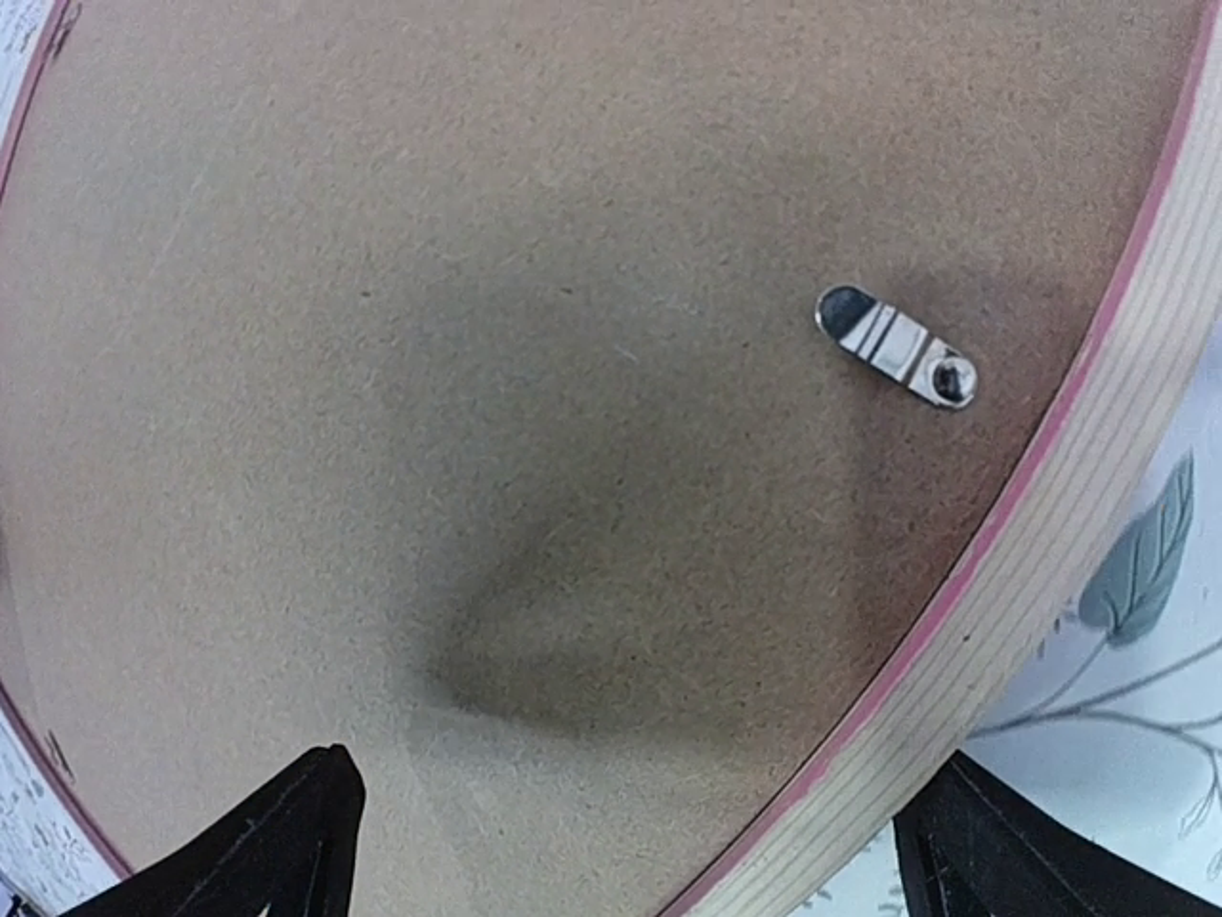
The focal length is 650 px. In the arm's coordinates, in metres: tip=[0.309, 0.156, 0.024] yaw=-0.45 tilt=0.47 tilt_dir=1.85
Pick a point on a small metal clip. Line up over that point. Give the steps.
Small metal clip: at (871, 329)
Going straight down, the gripper lands at: (633, 770)
Offset right in the image ≈ 0.035 m
Offset up in the image ≈ 0.070 m
Image right, in the arm's axes = (cos(yaw), sin(yaw)) = (cos(-0.45), sin(-0.45)) = (0.900, -0.435)
Image up, in the arm's axes = (-sin(yaw), cos(yaw)) = (0.435, 0.900)
Move = offset right · image right + offset up · image up = 0.035 · (0.900, -0.435) + 0.070 · (0.435, 0.900) = (0.062, 0.048) m
Goal = tip + move = (0.309, 0.156) + (0.062, 0.048) = (0.371, 0.204) m
Length of the move = √(0.062² + 0.048²) = 0.078 m
Lined up already (within 0.02 m)? 0.078 ≥ 0.02, so no
